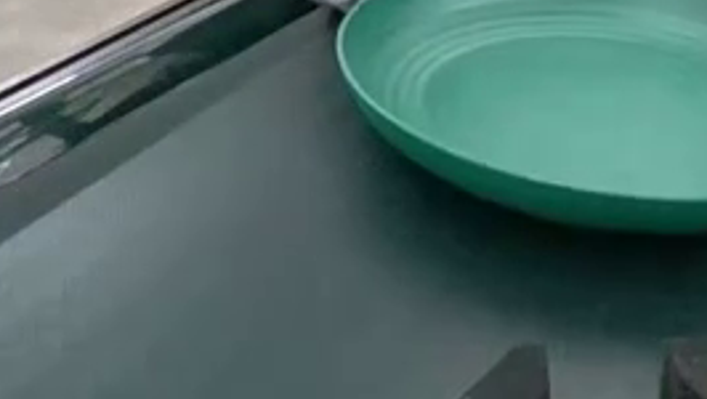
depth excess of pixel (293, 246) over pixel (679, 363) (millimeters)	243
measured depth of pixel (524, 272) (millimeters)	313
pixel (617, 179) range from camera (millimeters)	354
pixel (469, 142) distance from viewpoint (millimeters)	382
